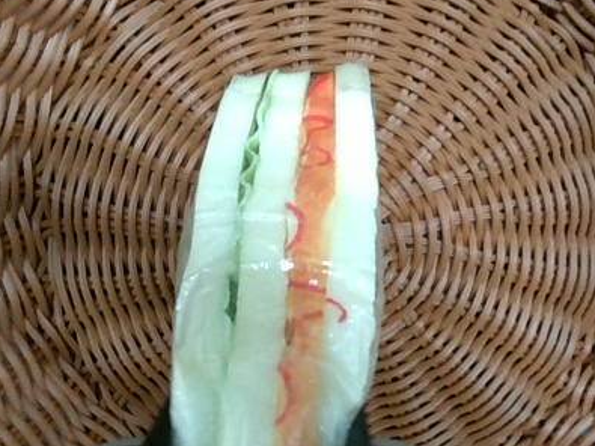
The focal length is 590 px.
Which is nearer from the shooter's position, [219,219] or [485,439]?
[219,219]

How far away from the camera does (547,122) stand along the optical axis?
206 millimetres

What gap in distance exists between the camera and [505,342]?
0.712 feet

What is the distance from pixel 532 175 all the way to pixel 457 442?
10.6cm

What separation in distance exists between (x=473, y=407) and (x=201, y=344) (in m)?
0.131

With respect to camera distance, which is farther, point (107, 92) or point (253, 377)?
point (107, 92)

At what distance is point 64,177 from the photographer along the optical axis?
21.4 cm

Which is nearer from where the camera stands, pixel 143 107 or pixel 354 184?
pixel 354 184

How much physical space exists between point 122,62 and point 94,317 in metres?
0.094

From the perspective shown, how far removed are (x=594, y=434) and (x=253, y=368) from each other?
146mm

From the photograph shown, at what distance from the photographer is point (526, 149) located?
207 mm

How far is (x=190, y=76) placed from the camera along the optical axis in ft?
0.686

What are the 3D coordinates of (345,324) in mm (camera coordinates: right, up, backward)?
(12, -24, -139)

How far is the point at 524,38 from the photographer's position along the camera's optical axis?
0.669ft

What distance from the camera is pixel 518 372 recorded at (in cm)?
21.9

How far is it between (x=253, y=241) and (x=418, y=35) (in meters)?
0.107

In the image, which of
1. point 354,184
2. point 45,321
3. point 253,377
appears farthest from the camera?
point 45,321

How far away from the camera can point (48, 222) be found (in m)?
0.218

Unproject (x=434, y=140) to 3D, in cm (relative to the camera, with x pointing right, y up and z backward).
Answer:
(4.9, 3.0, -20.9)

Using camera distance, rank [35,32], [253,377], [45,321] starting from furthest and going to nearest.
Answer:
[45,321] > [35,32] > [253,377]

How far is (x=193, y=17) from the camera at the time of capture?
0.670ft

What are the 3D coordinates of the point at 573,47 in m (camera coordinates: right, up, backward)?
(0.097, 0.062, -0.203)

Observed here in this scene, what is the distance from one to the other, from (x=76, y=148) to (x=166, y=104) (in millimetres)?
37
